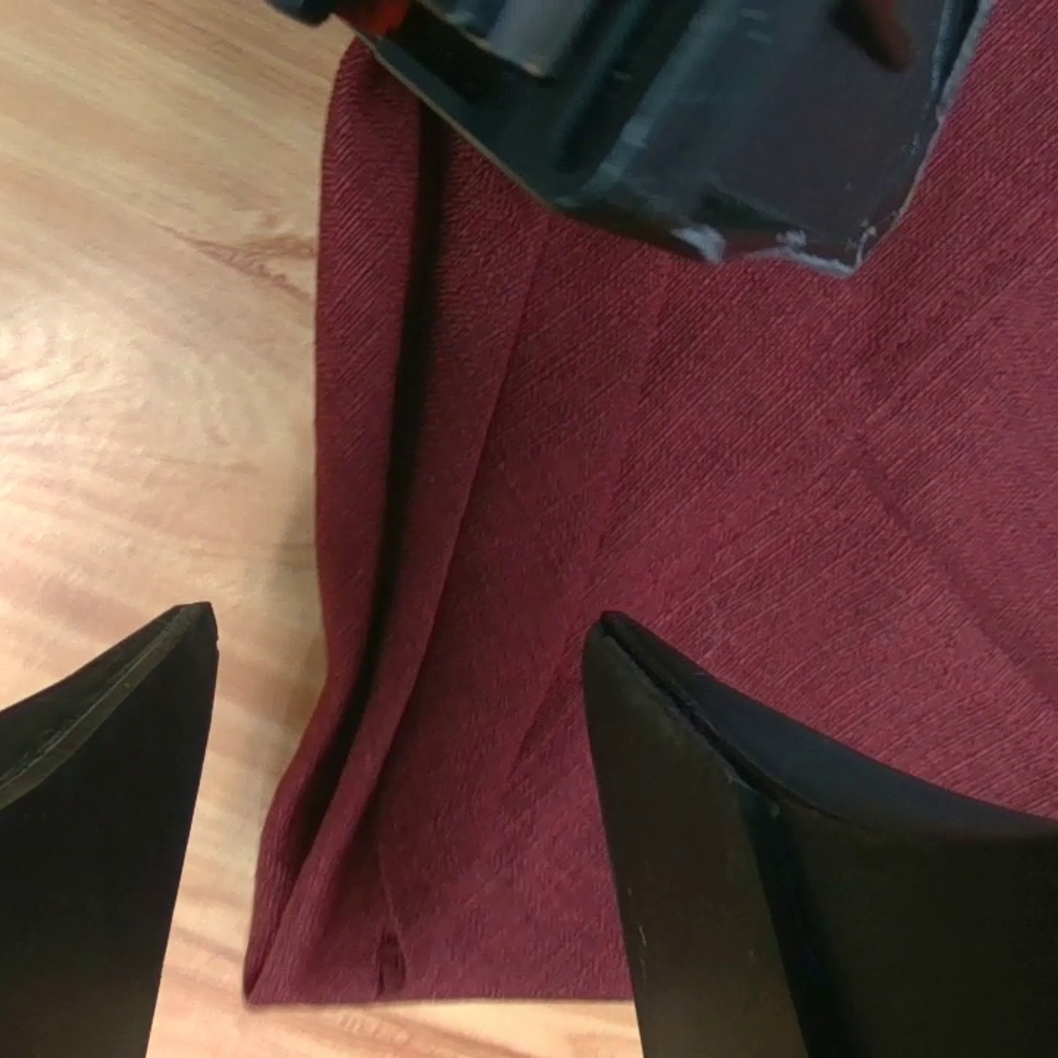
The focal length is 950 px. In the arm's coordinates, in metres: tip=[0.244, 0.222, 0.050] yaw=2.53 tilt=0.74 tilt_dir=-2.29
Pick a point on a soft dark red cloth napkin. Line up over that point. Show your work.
Soft dark red cloth napkin: pixel (948, 482)
Spot straight below the gripper: (381, 591)
Gap right in the image ≈ 0.115 m
Gap up in the image ≈ 0.019 m
Image right, in the arm's axes = (cos(yaw), sin(yaw)) = (cos(2.53), sin(2.53)) = (-0.819, 0.574)
Image up, in the arm's axes = (-sin(yaw), cos(yaw)) = (-0.574, -0.819)
Move = gap right × image right + gap up × image up = 0.115 × (-0.819, 0.574) + 0.019 × (-0.574, -0.819) = (-0.105, 0.050) m
Target = tip + move = (0.244, 0.222) + (-0.105, 0.050) = (0.139, 0.272) m
Distance to move = √((-0.105)² + 0.050²) = 0.116 m
Already lined up (within 0.02 m)? 0.116 ≥ 0.02, so no
